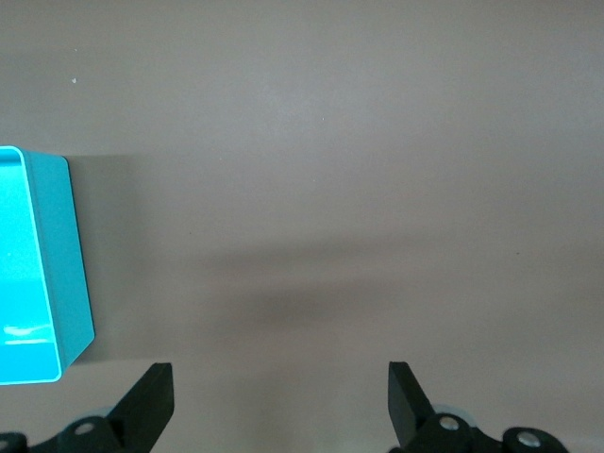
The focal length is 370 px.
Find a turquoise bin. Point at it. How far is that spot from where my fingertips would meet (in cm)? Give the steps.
Where the fingertips would meet: at (282, 368), depth: about 16.4 cm
Turquoise bin: at (30, 334), depth: about 59.2 cm
Forward = object depth - fingertip depth = 59.2 - 16.4 = 42.8 cm
Right of the fingertips: about -43.8 cm
Down from the fingertips: about 10.8 cm
Total distance = sqrt(forward^2 + right^2 + down^2) = sqrt(42.8^2 + (-43.8)^2 + 10.8^2) = 62.2 cm
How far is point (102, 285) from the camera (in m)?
0.581
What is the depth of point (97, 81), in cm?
52.0
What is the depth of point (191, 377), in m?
0.615
